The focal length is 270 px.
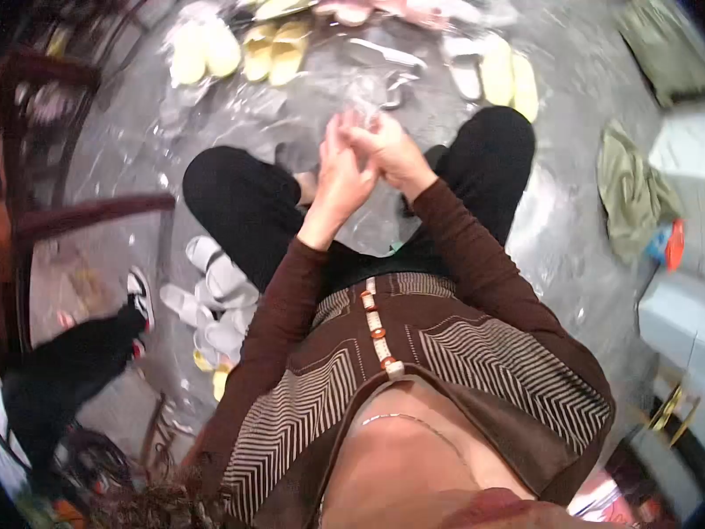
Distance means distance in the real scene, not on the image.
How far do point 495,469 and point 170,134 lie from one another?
114.0 cm

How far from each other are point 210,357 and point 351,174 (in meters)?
0.93

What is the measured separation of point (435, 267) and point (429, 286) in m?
0.03

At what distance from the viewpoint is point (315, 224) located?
335 mm

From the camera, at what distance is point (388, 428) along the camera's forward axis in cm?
17.2

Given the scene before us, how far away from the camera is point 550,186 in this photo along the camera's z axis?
694 mm

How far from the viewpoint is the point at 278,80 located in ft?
2.33

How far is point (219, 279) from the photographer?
0.78 m

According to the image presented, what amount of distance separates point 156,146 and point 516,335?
1.15 m

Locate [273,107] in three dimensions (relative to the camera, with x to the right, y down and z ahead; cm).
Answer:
(-25.1, -49.7, 72.9)

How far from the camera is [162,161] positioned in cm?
77.6

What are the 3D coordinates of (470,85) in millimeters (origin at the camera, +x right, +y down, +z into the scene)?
(380, -588, 681)

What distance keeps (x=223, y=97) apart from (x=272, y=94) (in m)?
0.18

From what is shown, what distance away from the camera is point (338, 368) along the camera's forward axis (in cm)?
23.4

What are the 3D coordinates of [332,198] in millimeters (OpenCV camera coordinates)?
(-24, -81, 323)

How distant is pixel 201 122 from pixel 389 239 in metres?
0.76

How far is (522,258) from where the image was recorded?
69.6 cm

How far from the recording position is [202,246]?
836 millimetres
